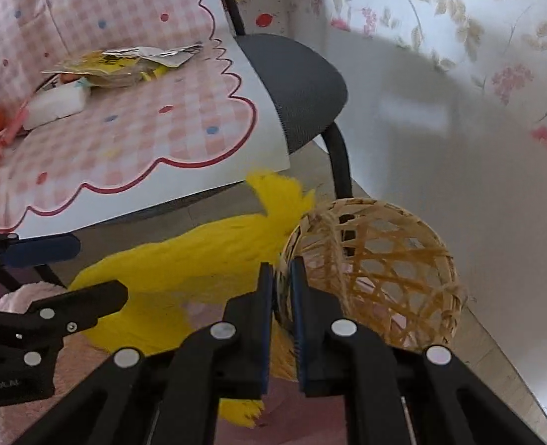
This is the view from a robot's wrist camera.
### Can you tell how far the pale wood floor at <503, 377> is from the camera, in centimetres?
44.0 cm

### If you stretched a string from the flowered wallpaper wall at <407, 101> straight to the pale wood floor at <503, 377>, how long would it be, in centimetres?
60.1 cm

### What's the length of the vector from pixel <95, 103> to pixel <330, 33>, in centimetres?
53.0 cm

### So how far is pixel <330, 43> from pixel <215, 364>, in centimetres?
72.7 cm

### Pixel <424, 41> or the flowered wallpaper wall at <407, 101>: which one is farther away from the camera?
the flowered wallpaper wall at <407, 101>

### Tell me how far into the scene pixel <330, 33> sits, measured from the camera. In centimetres, please.
59.6 cm

